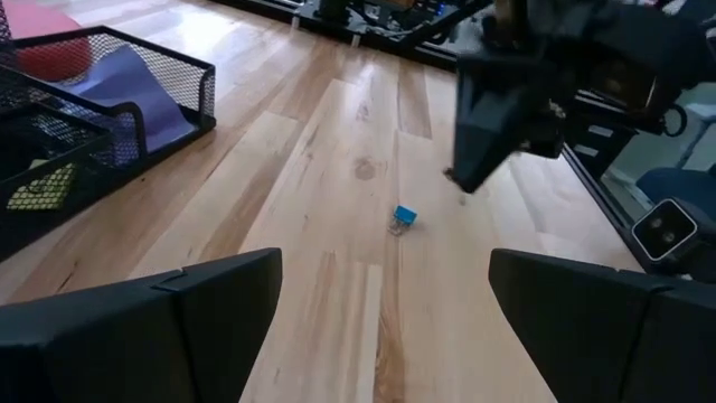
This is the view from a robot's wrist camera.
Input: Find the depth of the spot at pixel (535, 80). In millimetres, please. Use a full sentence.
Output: The spot at pixel (535, 80) is at a depth of 220 millimetres.
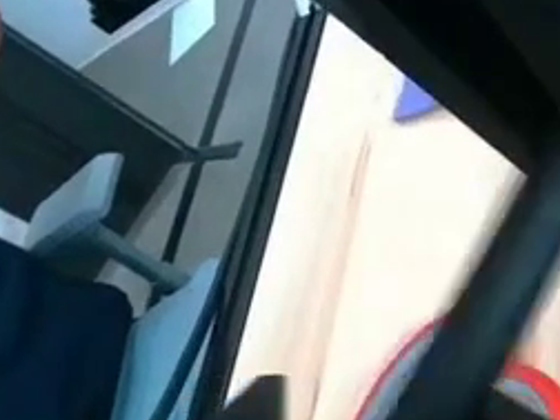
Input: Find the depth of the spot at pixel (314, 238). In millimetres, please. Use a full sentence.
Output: The spot at pixel (314, 238) is at a depth of 294 millimetres.
